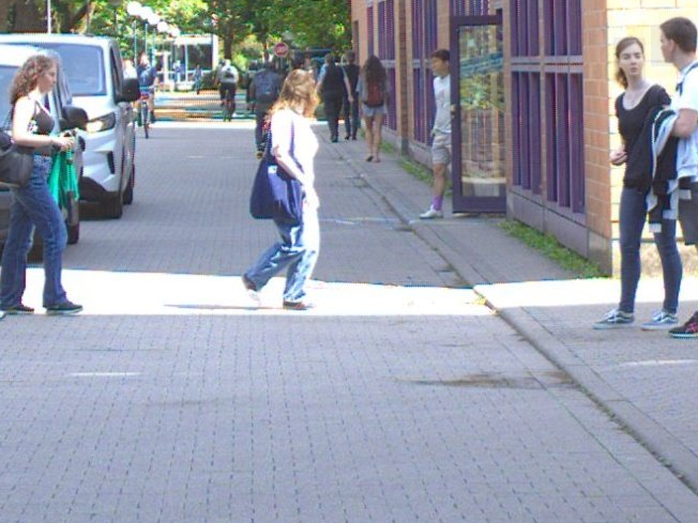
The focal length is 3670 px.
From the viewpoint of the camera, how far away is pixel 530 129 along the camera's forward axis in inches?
1496

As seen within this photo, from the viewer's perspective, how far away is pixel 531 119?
125ft

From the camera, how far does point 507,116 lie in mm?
42554

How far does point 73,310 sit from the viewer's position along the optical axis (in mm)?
23694

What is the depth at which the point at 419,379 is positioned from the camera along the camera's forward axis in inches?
742

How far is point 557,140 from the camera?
114ft

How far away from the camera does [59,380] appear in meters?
18.8

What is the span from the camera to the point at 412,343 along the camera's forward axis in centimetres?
2122

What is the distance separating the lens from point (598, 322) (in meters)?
22.4
